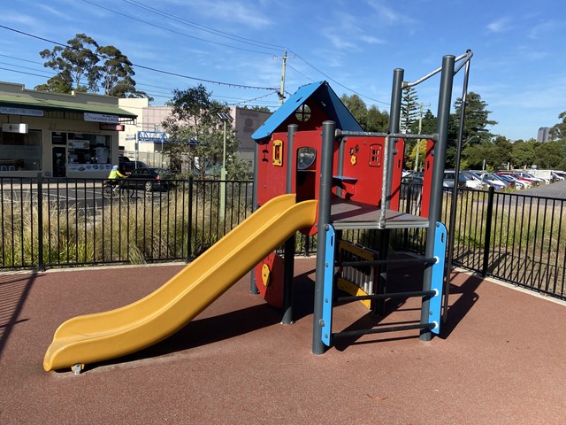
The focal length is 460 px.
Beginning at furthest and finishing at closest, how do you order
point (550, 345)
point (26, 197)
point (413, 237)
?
1. point (26, 197)
2. point (413, 237)
3. point (550, 345)

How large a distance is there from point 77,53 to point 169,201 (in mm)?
60889

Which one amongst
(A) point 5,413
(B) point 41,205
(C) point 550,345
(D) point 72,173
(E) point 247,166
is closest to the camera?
(A) point 5,413

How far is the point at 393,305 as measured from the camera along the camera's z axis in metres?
6.11

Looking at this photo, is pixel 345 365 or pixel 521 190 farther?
pixel 521 190

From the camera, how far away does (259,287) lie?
6113mm

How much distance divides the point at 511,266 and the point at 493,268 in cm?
34

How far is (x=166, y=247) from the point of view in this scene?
26.0 feet

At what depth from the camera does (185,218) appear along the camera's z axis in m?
8.45

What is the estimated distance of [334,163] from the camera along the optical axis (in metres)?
6.32

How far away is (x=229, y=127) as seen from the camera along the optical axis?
1565cm

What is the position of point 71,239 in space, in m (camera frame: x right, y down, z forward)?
(-3.50, 0.45, 7.58)

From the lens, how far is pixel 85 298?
5.70 meters

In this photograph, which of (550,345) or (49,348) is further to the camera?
(550,345)

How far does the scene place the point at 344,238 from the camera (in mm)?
9867

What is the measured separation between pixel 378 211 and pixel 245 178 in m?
9.93

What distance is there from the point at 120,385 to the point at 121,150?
47.0 metres

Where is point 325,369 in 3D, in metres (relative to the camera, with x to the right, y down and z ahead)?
(0.37, 1.39, 4.06)

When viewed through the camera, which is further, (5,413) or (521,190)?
(521,190)

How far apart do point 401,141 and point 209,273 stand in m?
2.79

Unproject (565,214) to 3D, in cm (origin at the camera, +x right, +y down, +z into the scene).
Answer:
(759, 6, 1231)

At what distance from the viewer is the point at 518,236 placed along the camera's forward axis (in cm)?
999

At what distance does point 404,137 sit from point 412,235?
21.6 ft
